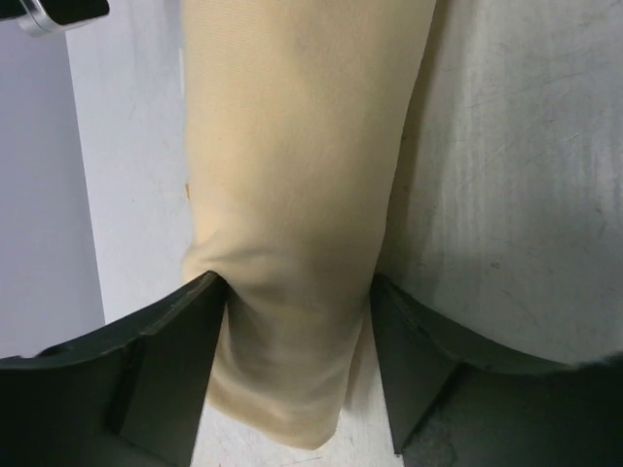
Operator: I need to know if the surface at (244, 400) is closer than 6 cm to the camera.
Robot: No
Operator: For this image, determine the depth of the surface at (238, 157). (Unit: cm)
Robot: ~12.4 cm
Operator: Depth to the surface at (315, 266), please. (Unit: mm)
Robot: ~126 mm
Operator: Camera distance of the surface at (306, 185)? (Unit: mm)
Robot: ~121 mm
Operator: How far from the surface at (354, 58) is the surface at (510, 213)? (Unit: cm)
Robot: ~6.3 cm
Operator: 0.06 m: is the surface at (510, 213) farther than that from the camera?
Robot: Yes
